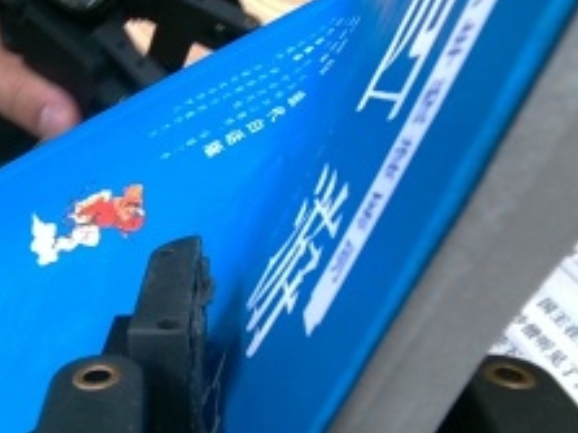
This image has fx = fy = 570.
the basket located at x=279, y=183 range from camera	Not in this picture
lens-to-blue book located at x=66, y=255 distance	149mm
